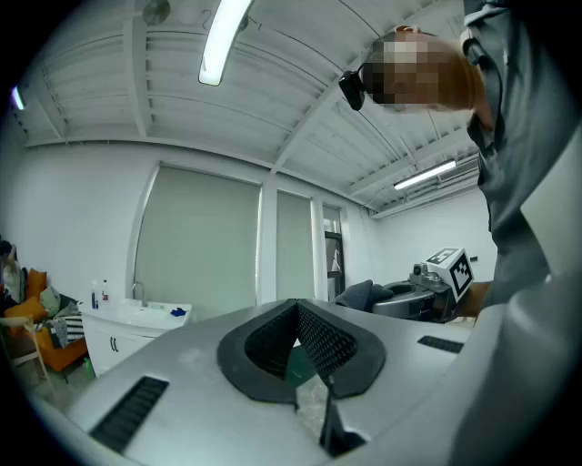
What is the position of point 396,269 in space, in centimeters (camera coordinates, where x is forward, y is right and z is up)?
(288.6, 260.5, -92.3)

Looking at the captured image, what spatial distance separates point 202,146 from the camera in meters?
1.408

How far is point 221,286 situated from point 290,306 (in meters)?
1.778

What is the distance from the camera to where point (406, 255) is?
2.754 metres

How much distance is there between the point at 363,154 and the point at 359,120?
0.630m

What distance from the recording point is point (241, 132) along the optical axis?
4.794ft

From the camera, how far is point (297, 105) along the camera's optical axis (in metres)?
1.167

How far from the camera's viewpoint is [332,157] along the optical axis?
1.952 meters

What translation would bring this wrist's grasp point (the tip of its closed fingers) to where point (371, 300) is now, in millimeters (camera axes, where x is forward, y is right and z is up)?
(64, 108, -47)

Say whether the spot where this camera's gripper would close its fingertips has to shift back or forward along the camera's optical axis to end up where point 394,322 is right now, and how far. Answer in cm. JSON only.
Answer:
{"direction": "back", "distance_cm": 5.6}

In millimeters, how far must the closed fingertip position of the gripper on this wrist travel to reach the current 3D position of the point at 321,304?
18

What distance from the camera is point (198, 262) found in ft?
4.736

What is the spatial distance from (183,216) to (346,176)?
2.692 meters

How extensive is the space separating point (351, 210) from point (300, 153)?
5.807 feet

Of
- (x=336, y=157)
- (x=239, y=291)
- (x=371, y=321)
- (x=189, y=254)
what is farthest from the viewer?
(x=336, y=157)

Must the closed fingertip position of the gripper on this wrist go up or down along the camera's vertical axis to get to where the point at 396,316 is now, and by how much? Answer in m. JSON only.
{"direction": "down", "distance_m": 0.065}

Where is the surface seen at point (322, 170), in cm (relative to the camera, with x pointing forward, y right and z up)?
(226.0, 52.4, 109.4)

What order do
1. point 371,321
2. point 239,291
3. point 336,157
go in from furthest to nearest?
point 336,157
point 239,291
point 371,321

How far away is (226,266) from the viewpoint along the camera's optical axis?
63.68 inches

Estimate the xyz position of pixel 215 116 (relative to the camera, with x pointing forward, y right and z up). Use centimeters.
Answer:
(117.7, -88.3, 135.3)

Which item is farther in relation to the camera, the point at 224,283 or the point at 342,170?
the point at 342,170

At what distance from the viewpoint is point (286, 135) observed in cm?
156.5

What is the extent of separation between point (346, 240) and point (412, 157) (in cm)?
193.1

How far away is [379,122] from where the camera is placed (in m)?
1.245

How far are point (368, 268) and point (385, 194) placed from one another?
1813 millimetres

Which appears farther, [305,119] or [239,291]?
[239,291]

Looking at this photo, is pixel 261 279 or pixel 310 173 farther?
pixel 310 173
